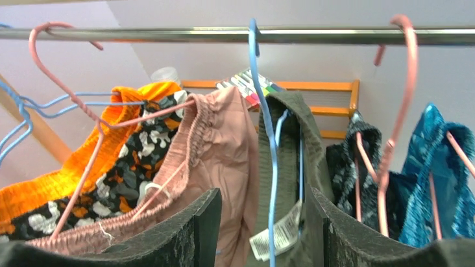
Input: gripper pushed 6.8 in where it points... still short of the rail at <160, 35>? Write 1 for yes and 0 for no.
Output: 0
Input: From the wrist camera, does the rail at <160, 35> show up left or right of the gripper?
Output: Left
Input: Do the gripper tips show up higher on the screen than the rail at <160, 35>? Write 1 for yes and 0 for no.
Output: 0
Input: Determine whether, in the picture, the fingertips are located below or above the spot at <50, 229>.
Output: Above
